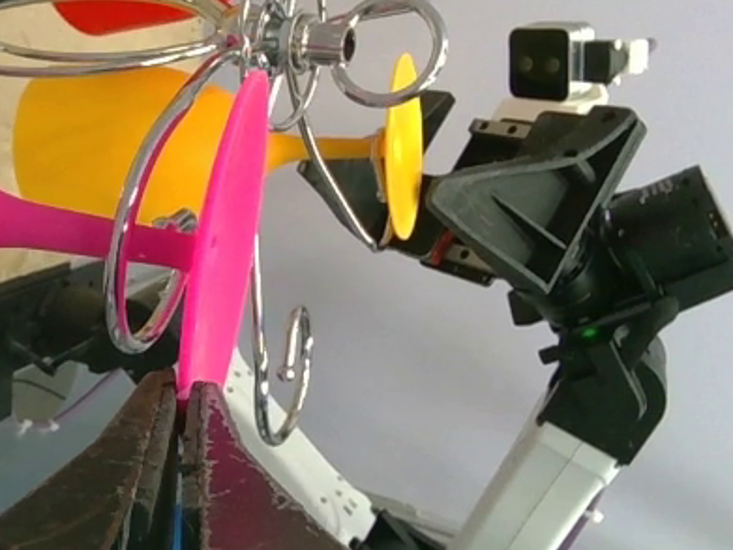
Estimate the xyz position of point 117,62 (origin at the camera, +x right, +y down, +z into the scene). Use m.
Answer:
(-0.074, -0.063, 0.230)

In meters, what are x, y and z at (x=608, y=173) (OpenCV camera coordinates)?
(0.114, -0.049, 0.411)

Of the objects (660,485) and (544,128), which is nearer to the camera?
(544,128)

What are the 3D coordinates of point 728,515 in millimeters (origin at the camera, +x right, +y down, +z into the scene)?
(333, 224, 826)

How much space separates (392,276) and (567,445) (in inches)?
14.78

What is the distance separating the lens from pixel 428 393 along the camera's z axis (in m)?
0.893

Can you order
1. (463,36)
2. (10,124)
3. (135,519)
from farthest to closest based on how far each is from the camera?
(463,36), (10,124), (135,519)

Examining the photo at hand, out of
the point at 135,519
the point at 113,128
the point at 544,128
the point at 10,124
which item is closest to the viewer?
the point at 135,519

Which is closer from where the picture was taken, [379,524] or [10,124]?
[10,124]

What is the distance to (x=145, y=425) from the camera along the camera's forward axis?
10.8cm

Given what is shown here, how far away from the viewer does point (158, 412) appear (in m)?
0.114

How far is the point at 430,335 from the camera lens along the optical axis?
87.9cm

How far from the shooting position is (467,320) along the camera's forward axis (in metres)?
0.864

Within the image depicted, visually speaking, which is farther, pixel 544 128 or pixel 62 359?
pixel 62 359

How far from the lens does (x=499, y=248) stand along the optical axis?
1.293 ft

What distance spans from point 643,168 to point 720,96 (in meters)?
0.085

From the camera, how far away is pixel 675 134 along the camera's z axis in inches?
30.51

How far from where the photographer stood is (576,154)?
400 mm

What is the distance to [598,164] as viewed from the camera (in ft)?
1.353

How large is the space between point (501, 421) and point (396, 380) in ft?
0.379

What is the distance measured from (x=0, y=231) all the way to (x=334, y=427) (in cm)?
81.1

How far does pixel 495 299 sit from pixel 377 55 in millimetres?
276

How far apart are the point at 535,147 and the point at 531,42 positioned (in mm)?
75
